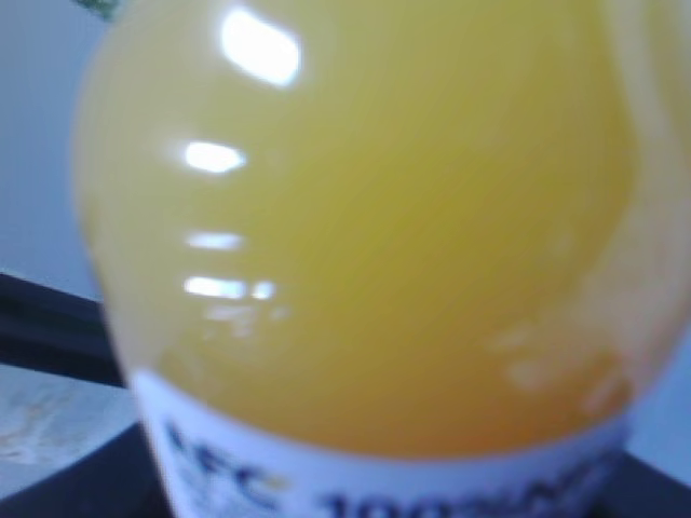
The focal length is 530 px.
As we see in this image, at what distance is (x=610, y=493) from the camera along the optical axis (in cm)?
6.6

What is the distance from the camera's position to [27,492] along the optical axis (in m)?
0.066

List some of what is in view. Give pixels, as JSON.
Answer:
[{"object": "NFC orange juice", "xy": [367, 248]}]

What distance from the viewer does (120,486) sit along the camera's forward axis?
0.220 ft

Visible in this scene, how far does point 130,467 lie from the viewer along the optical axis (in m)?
0.072
